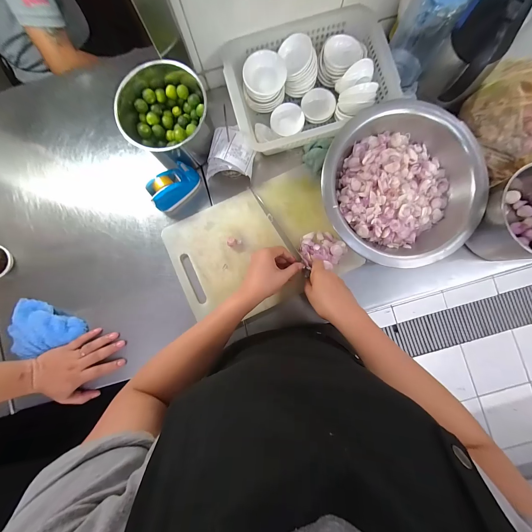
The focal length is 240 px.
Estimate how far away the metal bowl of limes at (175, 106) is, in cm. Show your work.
Endpoints: (166, 59), (166, 167)
Actual size ≈ 22.5 cm
Size in pixels = 167 − 59 = 108 px
Distance = focal length × actual size / size in pixels = 240 × 22.5 / 108 = 50.0 cm
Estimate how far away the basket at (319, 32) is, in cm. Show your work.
Endpoints: (231, 102), (391, 56)
Actual size ≈ 35.0 cm
Size in pixels = √((391 − 231)² + (102 − 56)²) = 166 px
Distance = focal length × actual size / size in pixels = 240 × 35.0 / 166 = 50.6 cm
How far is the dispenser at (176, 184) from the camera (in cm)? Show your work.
Endpoints: (152, 202), (197, 171)
Actual size ≈ 11.7 cm
Size in pixels = √((197 − 152)² + (202 − 171)²) = 55 px
Distance = focal length × actual size / size in pixels = 240 × 11.7 / 55 = 51.1 cm
